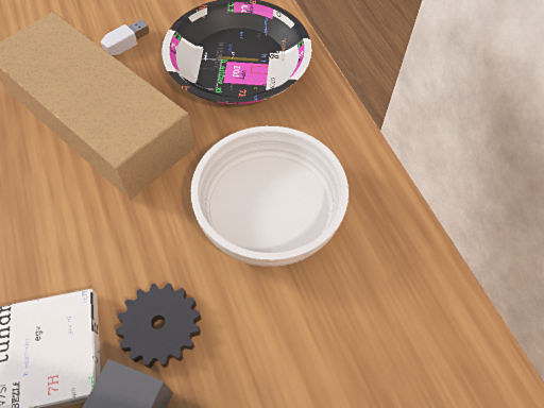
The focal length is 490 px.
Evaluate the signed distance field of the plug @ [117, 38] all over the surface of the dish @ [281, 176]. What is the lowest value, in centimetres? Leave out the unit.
11.9
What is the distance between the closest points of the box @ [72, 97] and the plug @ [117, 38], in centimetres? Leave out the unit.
1.4
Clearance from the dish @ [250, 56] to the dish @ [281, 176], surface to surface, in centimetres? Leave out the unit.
2.6
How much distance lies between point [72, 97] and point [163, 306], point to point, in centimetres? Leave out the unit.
12.9
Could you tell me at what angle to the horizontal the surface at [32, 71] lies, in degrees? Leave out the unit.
0
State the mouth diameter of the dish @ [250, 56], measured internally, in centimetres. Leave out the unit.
8.8
